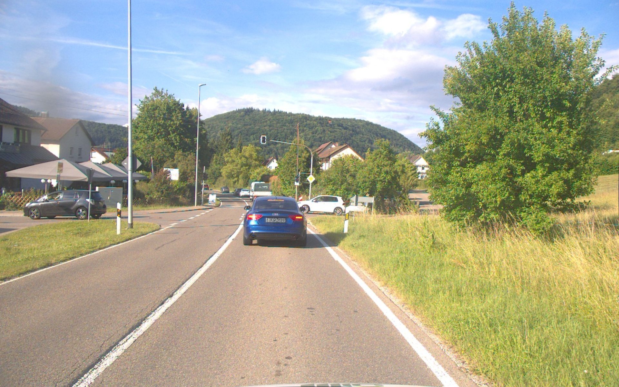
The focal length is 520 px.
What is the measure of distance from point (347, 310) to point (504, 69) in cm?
1041

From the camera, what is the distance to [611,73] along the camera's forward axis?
48.5ft

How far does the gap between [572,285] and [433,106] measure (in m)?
9.03

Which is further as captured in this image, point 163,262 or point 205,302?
point 163,262

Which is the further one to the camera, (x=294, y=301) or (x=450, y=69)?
(x=450, y=69)

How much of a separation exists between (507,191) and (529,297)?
22.9 feet

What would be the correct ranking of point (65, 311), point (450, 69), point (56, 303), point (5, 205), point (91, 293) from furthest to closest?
point (5, 205)
point (450, 69)
point (91, 293)
point (56, 303)
point (65, 311)

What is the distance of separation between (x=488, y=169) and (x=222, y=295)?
8.68m

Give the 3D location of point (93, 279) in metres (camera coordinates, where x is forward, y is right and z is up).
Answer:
(8.92, -3.79, -1.46)

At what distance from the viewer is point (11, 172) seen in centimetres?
3949

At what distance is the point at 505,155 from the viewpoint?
15866 millimetres

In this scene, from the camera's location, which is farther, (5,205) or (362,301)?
(5,205)

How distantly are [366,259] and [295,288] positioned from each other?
314cm

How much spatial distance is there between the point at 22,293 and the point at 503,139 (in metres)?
12.3

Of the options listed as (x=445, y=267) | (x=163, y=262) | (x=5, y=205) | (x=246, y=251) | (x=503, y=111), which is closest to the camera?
(x=445, y=267)

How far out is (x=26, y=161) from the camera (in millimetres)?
48770

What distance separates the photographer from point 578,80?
534 inches

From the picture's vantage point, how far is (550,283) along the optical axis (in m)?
8.36

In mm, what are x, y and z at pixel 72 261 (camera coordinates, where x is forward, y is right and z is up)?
(11352, -5277, -1468)

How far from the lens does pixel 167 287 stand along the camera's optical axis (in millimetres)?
8095

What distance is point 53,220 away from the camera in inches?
1153

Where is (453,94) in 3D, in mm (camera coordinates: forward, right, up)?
(15766, 4215, 2762)

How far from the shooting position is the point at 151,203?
1711 inches
